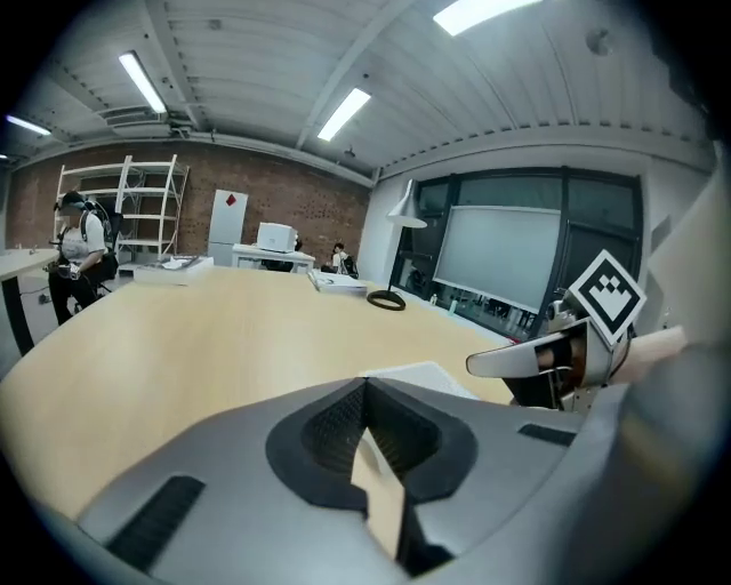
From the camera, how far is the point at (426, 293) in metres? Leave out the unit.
2.90
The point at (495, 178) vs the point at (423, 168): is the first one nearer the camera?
yes
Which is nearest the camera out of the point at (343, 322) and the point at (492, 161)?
point at (343, 322)
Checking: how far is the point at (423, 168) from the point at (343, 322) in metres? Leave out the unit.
3.31
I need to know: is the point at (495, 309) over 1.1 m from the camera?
yes
